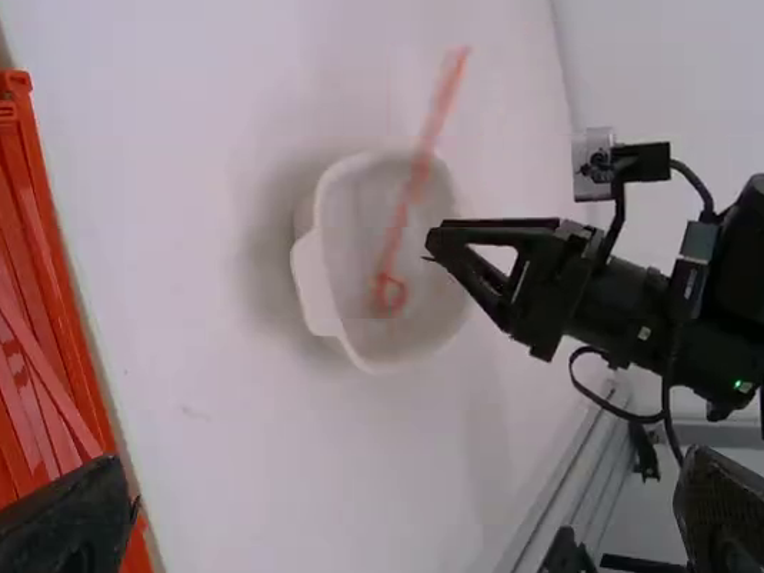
> How far should the hand move laterally to line up with the bowl at pixel [316, 253]? Use a full sentence.
I need to move sideways to line up with the bowl at pixel [316, 253], and the move is 0.049 metres left.
> How much more must the gripper move forward for its fingers to be level with the bowl at pixel [316, 253]? Use a full sentence.
To be level with the bowl at pixel [316, 253], the gripper must still advance 0.225 metres.
